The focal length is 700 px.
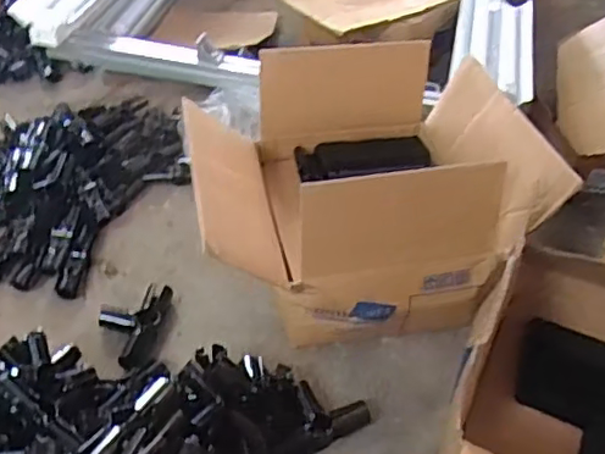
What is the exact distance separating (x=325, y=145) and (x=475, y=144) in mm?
247

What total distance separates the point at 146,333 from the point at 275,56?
0.46m

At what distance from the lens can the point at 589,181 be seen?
1.29 metres

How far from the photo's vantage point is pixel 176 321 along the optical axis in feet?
3.26

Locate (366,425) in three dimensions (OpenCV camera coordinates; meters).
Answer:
(0.080, 0.249, 0.881)

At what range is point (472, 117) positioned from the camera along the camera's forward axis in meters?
1.06

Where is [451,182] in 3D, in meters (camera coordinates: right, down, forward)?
(0.190, -0.057, 0.899)

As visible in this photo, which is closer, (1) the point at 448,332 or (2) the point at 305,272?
(2) the point at 305,272

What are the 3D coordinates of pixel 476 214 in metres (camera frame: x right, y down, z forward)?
(0.228, -0.017, 0.925)

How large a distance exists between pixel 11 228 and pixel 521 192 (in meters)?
0.75

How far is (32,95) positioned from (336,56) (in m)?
0.66

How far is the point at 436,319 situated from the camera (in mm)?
972

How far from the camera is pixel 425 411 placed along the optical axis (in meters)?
0.90

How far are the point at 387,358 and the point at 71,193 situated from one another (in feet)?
1.80

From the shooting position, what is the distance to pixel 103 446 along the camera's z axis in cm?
68.3

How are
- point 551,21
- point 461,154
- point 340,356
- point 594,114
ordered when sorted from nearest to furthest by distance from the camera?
point 340,356 < point 461,154 < point 594,114 < point 551,21

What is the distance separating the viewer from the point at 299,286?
2.978 ft

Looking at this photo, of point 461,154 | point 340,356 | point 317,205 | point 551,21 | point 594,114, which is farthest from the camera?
point 551,21

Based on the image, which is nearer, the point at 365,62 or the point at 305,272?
the point at 305,272

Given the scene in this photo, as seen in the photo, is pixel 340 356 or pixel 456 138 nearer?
pixel 340 356

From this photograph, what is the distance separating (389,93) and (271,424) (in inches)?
23.06

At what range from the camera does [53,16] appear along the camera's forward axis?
1.24 meters

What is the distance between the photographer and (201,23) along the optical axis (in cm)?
176.7
